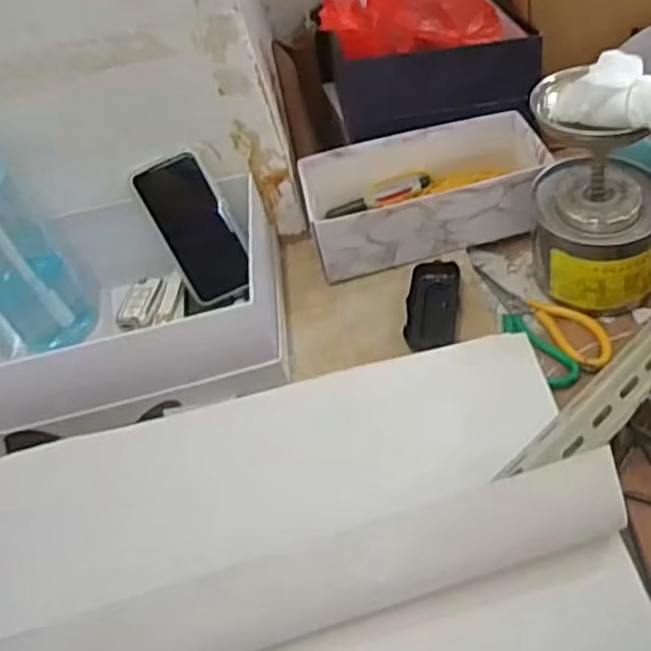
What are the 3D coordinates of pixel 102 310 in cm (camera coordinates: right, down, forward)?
(-24.2, -3.1, 82.6)

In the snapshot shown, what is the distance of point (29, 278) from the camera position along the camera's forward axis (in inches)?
30.25

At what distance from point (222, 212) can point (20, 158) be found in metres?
0.20

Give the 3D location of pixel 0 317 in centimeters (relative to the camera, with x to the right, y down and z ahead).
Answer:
(-33.0, -2.3, 78.4)

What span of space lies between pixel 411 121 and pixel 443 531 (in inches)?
19.47

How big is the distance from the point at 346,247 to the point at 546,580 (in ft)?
1.27

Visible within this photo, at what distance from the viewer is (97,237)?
77.4cm

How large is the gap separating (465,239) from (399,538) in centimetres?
39.0

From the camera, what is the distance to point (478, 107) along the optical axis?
775 millimetres

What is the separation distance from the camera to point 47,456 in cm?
64.1

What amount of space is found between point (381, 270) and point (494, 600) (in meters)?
0.39

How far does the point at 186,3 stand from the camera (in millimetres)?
601

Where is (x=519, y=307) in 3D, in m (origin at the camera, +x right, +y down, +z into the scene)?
(0.216, -0.025, 0.719)

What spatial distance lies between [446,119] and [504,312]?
0.25 metres

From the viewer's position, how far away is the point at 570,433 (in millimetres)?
510

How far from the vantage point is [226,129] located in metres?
0.72

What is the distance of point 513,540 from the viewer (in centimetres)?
46.2

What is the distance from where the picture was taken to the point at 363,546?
0.47 metres
